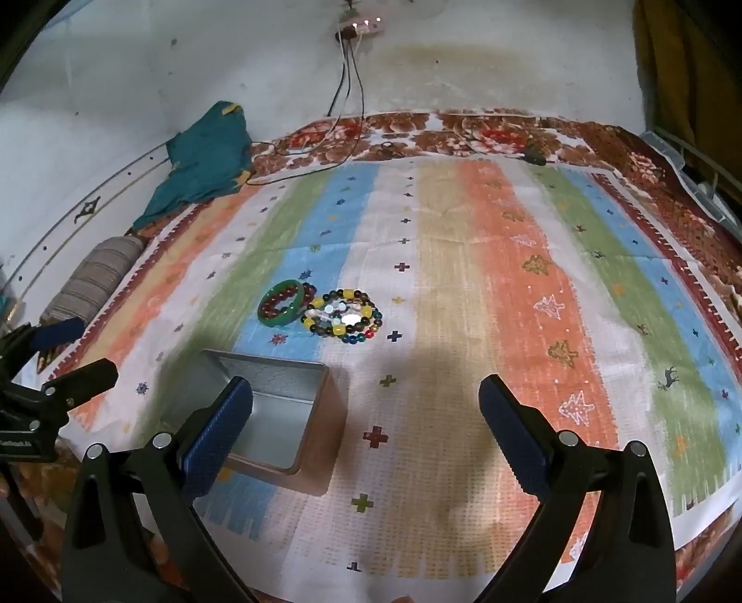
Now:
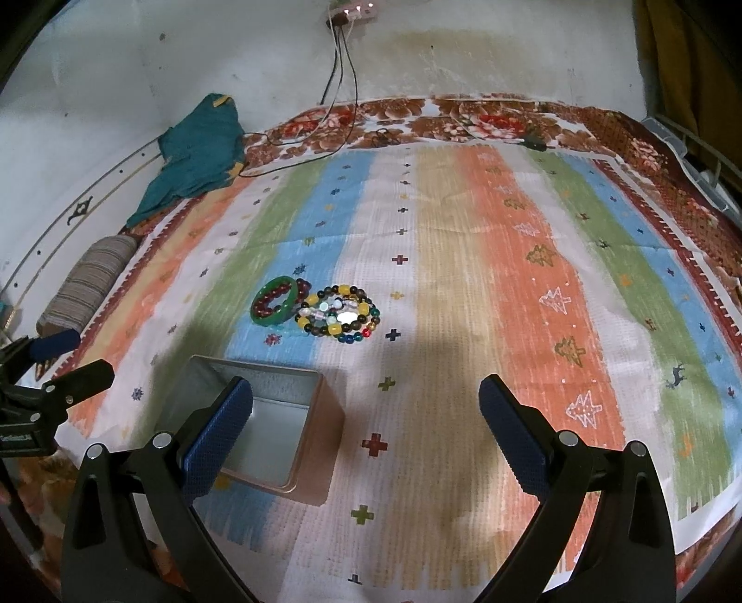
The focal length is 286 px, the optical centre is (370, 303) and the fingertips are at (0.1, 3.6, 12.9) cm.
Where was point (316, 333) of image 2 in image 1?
[321, 333]
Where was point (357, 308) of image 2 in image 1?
[360, 311]
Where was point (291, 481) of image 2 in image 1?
[295, 466]
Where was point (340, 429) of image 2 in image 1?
[343, 422]
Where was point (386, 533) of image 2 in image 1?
[385, 522]
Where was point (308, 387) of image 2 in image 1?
[312, 383]
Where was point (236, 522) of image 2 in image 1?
[236, 512]
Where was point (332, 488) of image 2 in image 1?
[333, 478]
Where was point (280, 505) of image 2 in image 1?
[281, 496]
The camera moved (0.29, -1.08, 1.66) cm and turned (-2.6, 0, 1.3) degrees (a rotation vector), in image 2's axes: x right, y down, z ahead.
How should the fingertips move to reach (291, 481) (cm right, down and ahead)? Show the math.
Same point in image 1: (295, 466)
Lens distortion: too large to triangulate
Depth by eye ~ 14.4 cm
Right of the camera ~ -4.8 cm
Down from the camera ~ 10.8 cm
From the fingertips = (right, down, depth) - fingertips = (-4.8, 10.8, 14.4) - (0.1, 3.6, 12.9) = (-4.9, 7.2, 1.5) cm
Between the fingers? no
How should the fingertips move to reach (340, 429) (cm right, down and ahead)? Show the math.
Same point in image 1: (343, 422)
Lens distortion: too large to triangulate
Depth by eye ~ 22.3 cm
Right of the camera ~ -2.5 cm
Down from the camera ~ 10.6 cm
From the fingertips = (right, down, depth) - fingertips = (-2.5, 10.6, 22.3) - (0.1, 3.6, 12.9) = (-2.6, 7.0, 9.4) cm
Between the fingers? no
